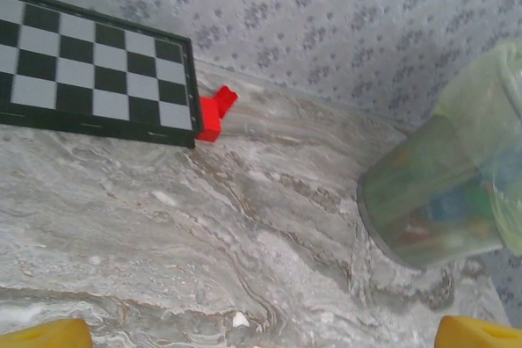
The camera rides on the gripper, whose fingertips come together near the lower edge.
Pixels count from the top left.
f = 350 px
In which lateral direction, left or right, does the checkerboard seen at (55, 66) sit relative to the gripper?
left
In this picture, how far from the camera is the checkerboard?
about 16.0 inches
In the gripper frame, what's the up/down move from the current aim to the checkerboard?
1.9 inches up
